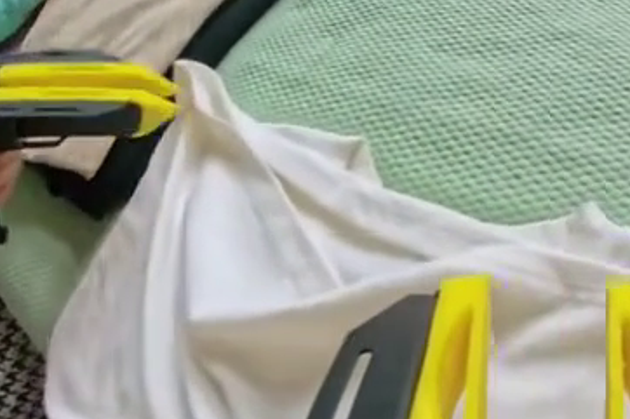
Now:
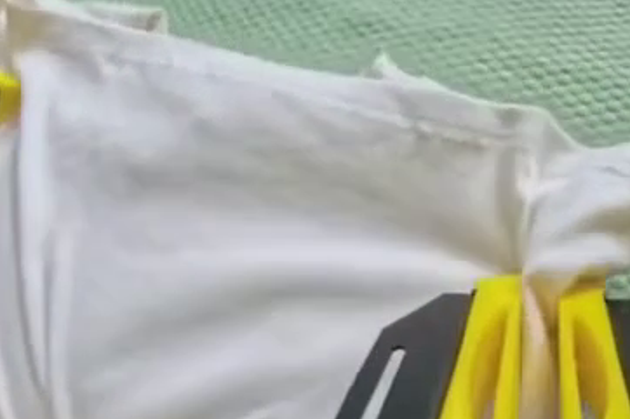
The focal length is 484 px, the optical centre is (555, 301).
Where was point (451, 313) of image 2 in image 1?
moved
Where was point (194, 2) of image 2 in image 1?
[403, 126]
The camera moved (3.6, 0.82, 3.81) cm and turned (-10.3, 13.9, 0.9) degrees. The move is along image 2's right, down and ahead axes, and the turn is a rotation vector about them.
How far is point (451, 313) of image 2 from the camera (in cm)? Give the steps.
Same point in image 1: it moved, so can't triangulate
Depth by eye ≈ 10.2 cm
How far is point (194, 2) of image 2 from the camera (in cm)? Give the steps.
Same point in image 1: (403, 126)
Lens distortion: too large to triangulate
Depth by eye ≈ 18.7 cm
